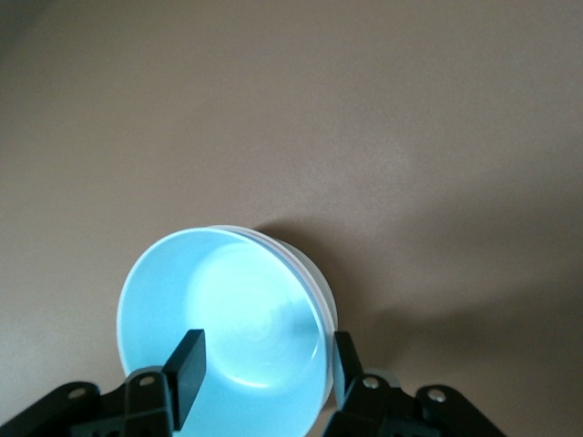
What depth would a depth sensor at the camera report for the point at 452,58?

It's roughly 187mm from the lens.

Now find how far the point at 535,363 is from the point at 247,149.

approx 203mm

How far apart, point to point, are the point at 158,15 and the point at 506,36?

They're about 228mm apart.

